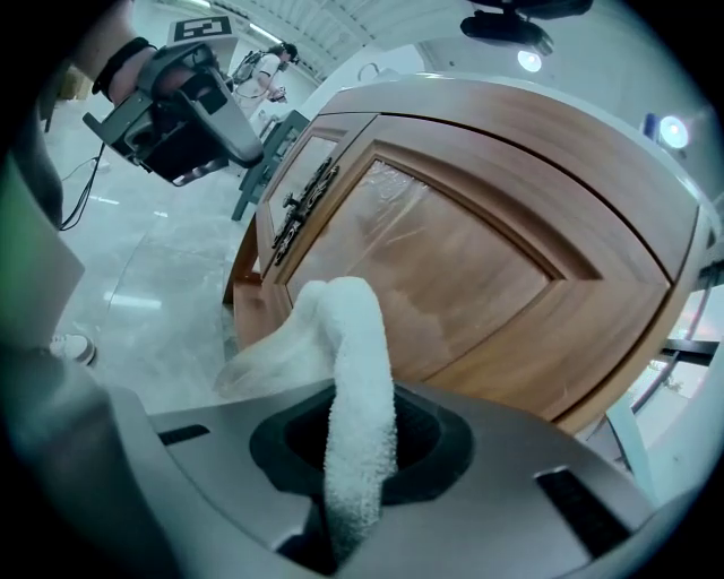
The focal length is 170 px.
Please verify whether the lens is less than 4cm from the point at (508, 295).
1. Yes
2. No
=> 2
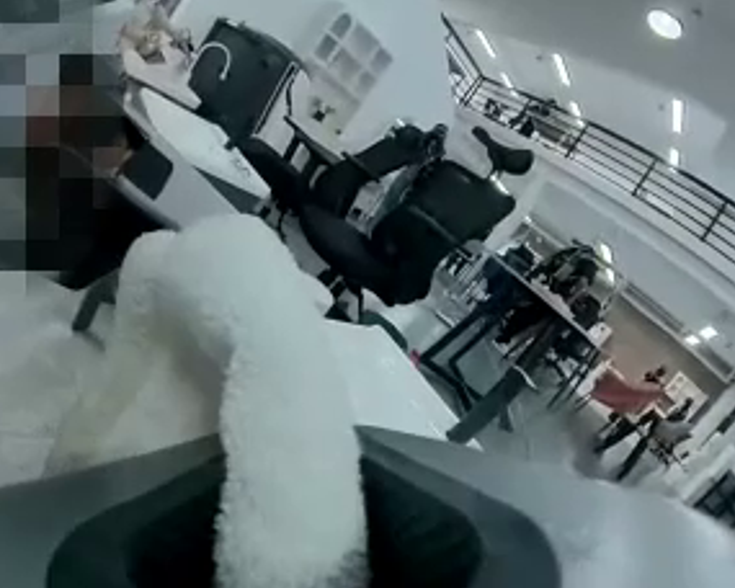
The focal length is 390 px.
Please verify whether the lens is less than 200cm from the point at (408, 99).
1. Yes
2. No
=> 2
